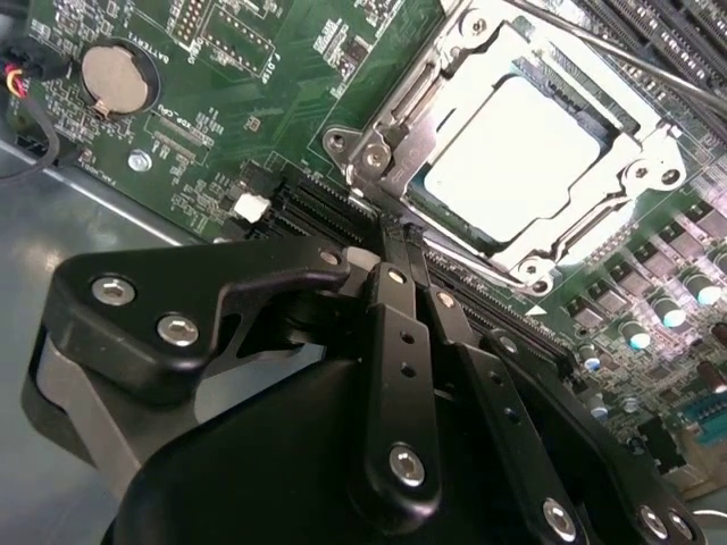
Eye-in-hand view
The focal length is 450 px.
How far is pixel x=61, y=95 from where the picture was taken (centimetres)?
14.5
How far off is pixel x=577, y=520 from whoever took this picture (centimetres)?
6.6
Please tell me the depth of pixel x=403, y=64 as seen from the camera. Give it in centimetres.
13.3
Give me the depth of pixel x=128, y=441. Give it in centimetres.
6.2
